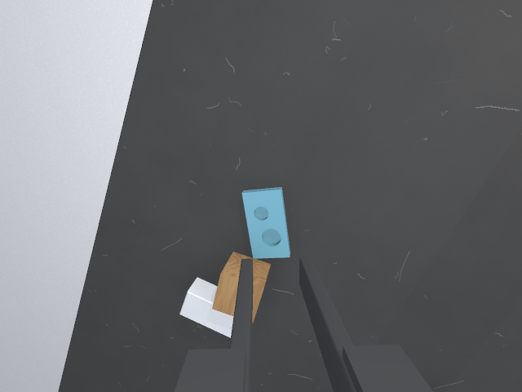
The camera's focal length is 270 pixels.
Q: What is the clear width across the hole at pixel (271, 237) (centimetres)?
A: approx. 1.7 centimeters
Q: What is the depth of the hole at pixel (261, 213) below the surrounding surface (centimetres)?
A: approx. 0.5 centimeters
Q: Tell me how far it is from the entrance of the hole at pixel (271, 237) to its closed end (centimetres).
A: approx. 0.6 centimeters
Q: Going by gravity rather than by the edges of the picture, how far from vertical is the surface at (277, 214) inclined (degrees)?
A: approx. 90 degrees
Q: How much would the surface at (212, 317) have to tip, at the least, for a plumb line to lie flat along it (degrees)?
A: approx. 90 degrees
